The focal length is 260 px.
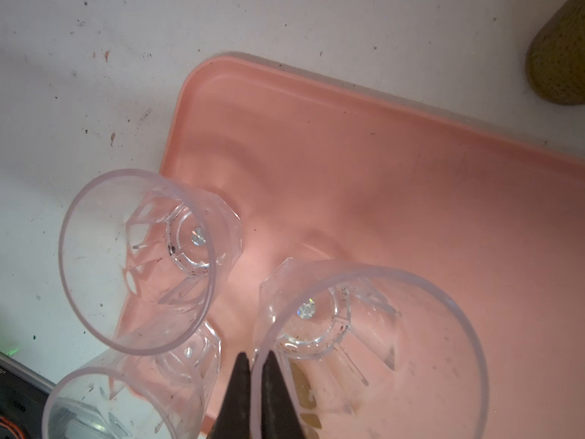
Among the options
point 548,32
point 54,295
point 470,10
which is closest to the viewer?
point 548,32

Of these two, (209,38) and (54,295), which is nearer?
(209,38)

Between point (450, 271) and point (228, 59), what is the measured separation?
21.4cm

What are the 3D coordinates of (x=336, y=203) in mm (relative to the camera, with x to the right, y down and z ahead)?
(30, -11, 195)

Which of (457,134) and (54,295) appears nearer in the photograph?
(457,134)

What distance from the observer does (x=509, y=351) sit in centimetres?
19.8

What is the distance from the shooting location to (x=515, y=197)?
190 mm

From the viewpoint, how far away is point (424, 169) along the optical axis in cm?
19.1

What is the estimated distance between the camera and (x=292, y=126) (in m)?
0.19

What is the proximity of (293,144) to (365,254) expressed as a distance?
0.09 meters

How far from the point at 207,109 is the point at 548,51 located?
20.7 cm

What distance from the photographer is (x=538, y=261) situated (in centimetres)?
19.3

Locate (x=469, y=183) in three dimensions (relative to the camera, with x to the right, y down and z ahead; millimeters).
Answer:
(116, -23, 191)

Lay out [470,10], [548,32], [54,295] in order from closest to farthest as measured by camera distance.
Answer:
[548,32], [470,10], [54,295]

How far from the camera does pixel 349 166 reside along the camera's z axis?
0.19 meters

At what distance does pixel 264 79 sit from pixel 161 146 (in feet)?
0.32

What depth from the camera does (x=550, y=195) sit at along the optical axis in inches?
7.45

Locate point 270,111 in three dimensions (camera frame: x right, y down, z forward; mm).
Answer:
(-18, -76, 191)

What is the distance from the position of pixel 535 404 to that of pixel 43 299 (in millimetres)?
408

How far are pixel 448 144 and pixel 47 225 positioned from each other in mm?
339

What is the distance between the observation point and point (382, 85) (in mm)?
190

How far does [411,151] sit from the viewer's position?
0.19 meters
